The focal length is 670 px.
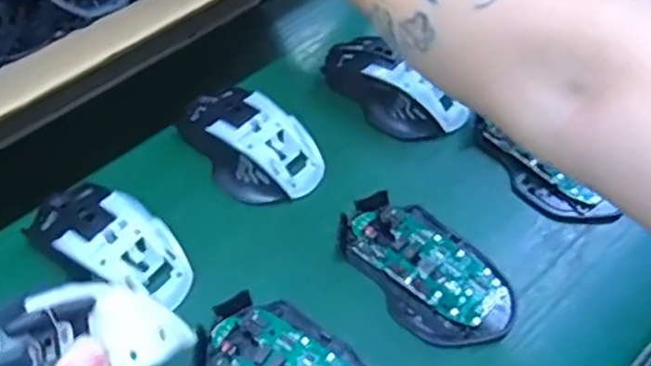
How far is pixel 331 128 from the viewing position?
0.523 meters

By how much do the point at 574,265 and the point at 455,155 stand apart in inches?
4.27

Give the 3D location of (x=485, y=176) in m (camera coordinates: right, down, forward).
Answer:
(0.113, -0.005, 0.499)

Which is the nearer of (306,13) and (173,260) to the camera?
(173,260)

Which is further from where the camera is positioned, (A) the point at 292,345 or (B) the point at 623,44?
(A) the point at 292,345

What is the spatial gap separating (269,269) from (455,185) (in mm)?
148

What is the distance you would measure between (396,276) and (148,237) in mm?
158

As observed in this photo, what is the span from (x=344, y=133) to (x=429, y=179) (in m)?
0.073

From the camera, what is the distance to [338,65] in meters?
0.536

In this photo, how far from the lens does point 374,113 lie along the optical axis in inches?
20.45

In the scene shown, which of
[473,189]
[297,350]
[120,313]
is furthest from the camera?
[473,189]

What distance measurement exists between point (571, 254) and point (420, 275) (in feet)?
0.345

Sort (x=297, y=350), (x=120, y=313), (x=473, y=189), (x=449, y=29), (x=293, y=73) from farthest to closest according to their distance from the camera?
(x=293, y=73)
(x=473, y=189)
(x=297, y=350)
(x=449, y=29)
(x=120, y=313)

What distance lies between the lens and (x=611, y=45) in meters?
0.295

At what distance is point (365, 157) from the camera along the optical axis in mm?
509

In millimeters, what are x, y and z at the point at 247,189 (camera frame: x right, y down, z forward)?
(-56, 4, 466)

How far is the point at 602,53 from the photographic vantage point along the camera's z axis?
29.7 centimetres

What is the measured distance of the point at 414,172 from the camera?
0.506 meters

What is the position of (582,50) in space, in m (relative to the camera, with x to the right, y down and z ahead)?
(0.109, -0.058, 0.301)

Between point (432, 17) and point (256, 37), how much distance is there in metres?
0.322

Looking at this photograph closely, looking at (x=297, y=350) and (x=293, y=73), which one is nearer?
(x=297, y=350)

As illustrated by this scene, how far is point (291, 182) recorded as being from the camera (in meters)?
0.467

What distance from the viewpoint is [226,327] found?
40.3 centimetres
